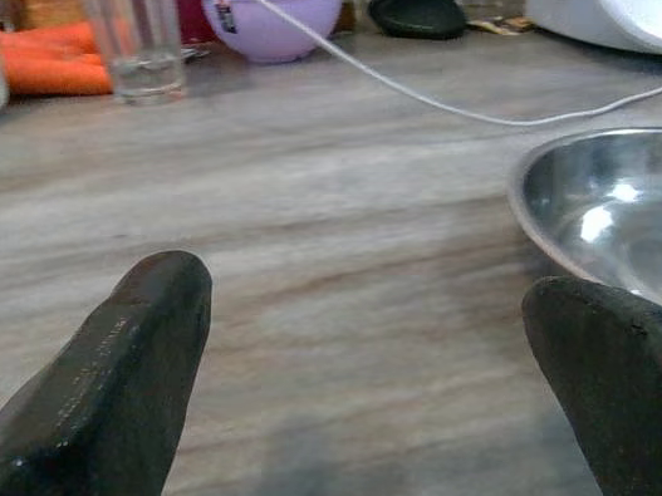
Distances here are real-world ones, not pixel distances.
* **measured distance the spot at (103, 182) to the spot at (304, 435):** 8.4 in
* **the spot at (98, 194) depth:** 11.0 in
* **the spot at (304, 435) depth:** 5.6 in
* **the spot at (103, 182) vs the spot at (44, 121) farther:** the spot at (44, 121)
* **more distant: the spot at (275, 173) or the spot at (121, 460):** the spot at (275, 173)
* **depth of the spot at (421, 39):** 22.0 in
